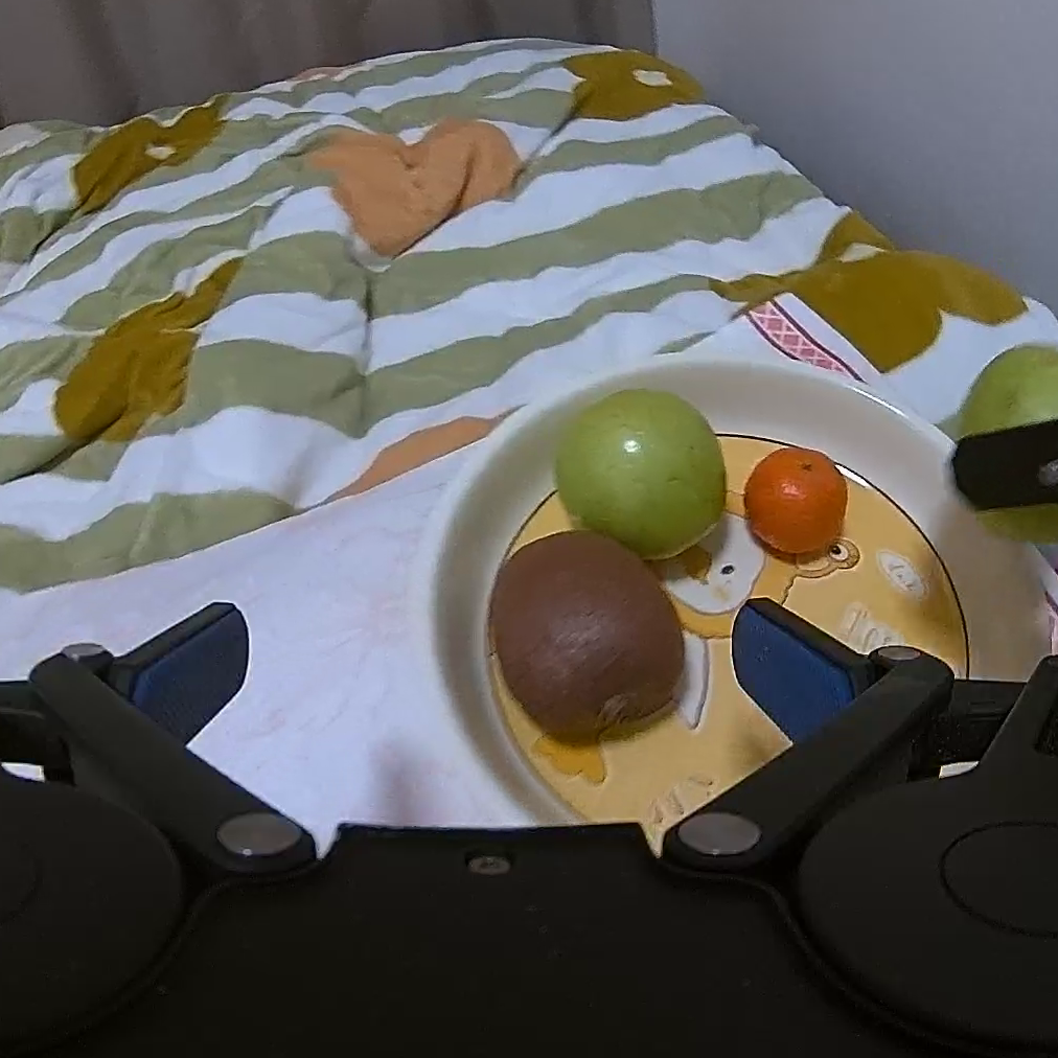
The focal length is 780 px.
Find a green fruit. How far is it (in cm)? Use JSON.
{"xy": [640, 470], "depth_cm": 23.5}
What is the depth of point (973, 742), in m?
0.080
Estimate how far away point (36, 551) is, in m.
0.522
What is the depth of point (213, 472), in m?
0.506
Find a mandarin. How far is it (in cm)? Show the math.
Position in the image: (797, 500)
Edge pixels: (780, 557), (807, 449)
Size in the image = sqrt((807 - 780)^2 + (557 - 449)^2) = 111 px
True size ≈ 3.7 cm
Depth = focal length * true size / size in the image = 780 * 3.7 / 111 = 26.0 cm
